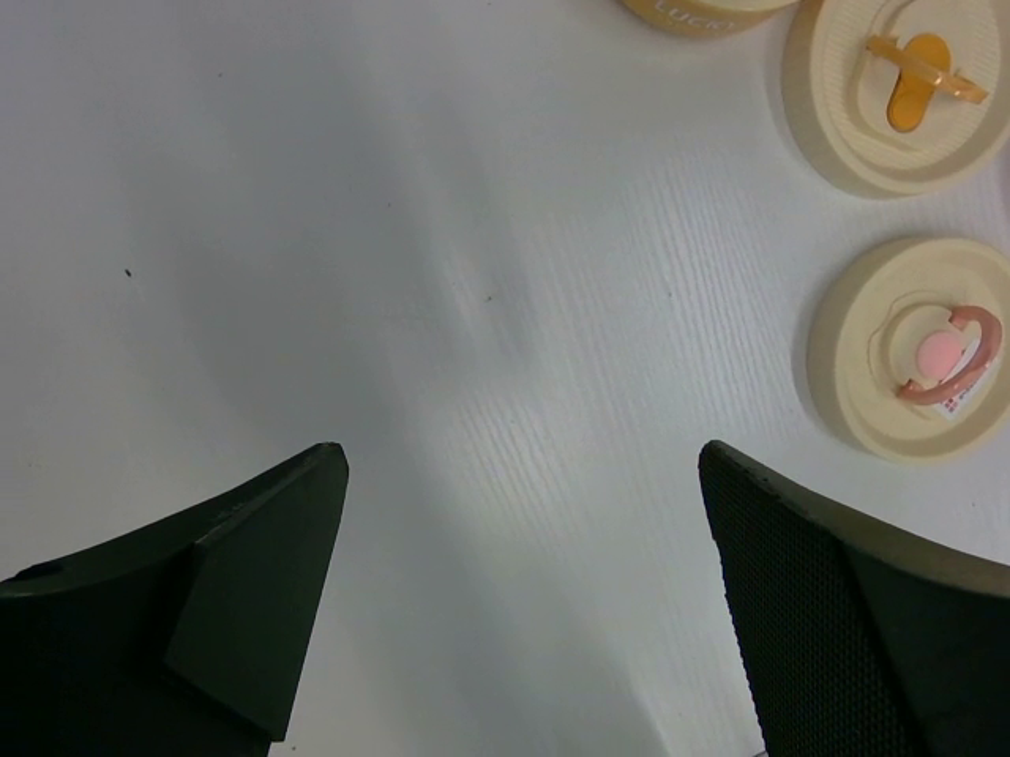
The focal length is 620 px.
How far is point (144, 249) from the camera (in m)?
0.252
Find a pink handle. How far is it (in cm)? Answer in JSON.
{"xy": [969, 314], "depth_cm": 29.3}
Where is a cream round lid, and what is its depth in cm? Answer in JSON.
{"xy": [906, 366], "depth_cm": 30.1}
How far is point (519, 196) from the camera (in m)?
0.273
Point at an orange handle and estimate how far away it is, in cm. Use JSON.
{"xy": [886, 48], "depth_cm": 26.5}
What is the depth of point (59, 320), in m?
0.251
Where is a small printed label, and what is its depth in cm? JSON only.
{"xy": [952, 409], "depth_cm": 30.9}
